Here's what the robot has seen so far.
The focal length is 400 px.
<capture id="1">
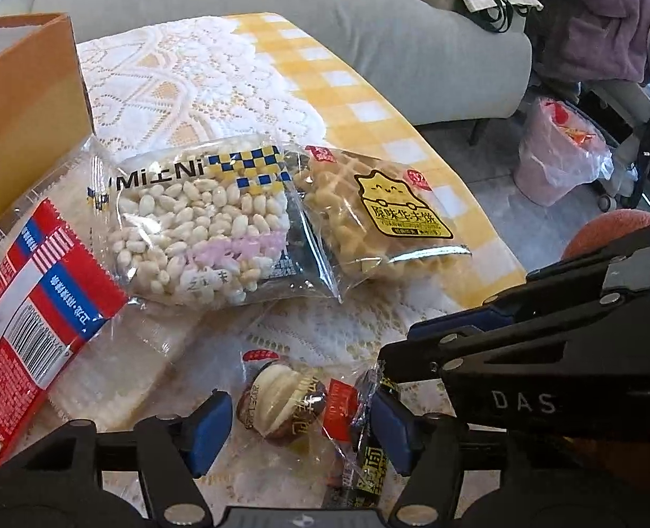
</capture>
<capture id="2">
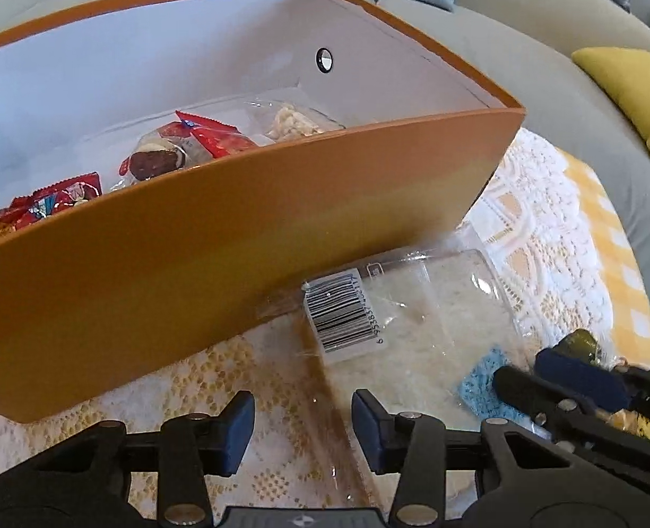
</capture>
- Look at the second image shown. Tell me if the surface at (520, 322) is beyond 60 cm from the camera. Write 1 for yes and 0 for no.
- 0
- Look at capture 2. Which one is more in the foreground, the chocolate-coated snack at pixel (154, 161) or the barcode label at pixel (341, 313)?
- The barcode label
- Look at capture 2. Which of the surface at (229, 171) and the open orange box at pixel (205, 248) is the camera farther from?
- The open orange box at pixel (205, 248)
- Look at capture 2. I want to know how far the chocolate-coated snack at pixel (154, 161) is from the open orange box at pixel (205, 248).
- 13.4 cm
